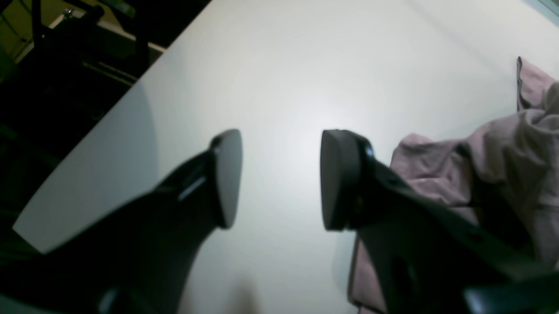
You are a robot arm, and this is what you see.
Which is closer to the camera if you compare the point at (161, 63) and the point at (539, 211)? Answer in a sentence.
The point at (539, 211) sits closer.
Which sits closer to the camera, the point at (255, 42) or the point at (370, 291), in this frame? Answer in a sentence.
The point at (370, 291) is the nearer one.
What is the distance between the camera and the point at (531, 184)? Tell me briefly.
Estimated at 0.192 m.
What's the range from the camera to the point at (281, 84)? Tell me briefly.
Somewhere near 0.296 m.
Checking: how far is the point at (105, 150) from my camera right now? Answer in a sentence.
That's 0.253 m.
